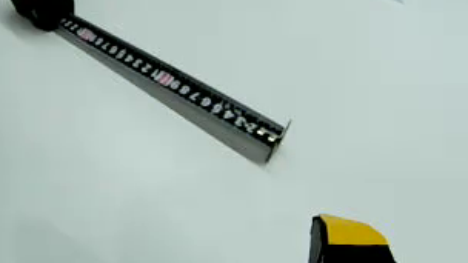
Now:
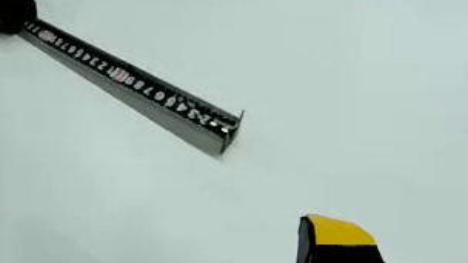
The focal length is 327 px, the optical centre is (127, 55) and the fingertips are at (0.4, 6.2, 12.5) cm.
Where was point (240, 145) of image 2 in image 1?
[284, 153]
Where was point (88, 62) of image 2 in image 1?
[131, 63]
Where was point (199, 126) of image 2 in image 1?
[246, 135]
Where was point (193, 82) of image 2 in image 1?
[237, 88]
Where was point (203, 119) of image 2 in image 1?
[250, 127]
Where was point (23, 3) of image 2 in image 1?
[61, 0]
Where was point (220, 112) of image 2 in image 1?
[266, 121]
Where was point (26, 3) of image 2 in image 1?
[64, 0]
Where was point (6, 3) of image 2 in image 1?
out of view
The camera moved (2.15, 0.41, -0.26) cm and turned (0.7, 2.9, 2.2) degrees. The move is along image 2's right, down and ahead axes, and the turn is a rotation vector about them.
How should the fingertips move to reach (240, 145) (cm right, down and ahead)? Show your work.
Same point in image 1: (284, 153)
Lens distortion: too large to triangulate
Depth by eye ≈ 20.2 cm
Right of the camera ≈ 7.5 cm
Down from the camera ≈ 5.9 cm
Offset = (right, down, depth) − fingertips = (7.5, 5.9, 20.2) − (0.4, 6.2, 12.5) = (7.1, -0.3, 7.7) cm
Is that point where the fingertips would close? no
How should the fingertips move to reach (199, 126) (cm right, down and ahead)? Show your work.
Same point in image 1: (246, 135)
Lens distortion: too large to triangulate
Depth by eye ≈ 20.9 cm
Right of the camera ≈ 4.7 cm
Down from the camera ≈ 4.7 cm
Offset = (right, down, depth) − fingertips = (4.7, 4.7, 20.9) − (0.4, 6.2, 12.5) = (4.3, -1.5, 8.4) cm
Is that point where the fingertips would close? no
